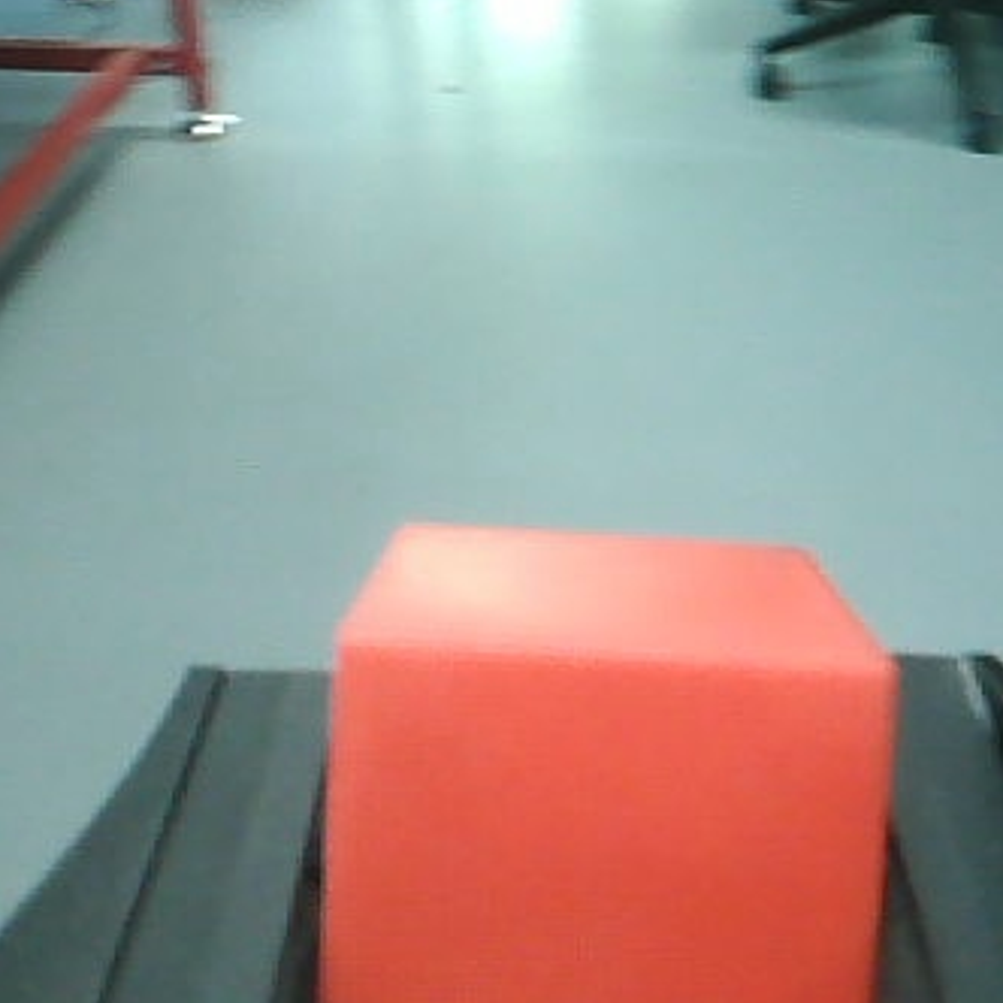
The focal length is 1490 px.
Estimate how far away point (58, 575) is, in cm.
160.1
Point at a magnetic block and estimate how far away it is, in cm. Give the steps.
Position in the image: (617, 750)
Edges: (326, 824), (887, 854)
Apparent span = √((887 − 326)² + (854 − 824)²) = 562 px
True span ≈ 3.3 cm
Distance from the camera = focal length × true span ÷ apparent span = 1490 × 3.3 ÷ 562 = 8.7 cm
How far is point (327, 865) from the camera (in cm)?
8.5
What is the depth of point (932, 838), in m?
0.077
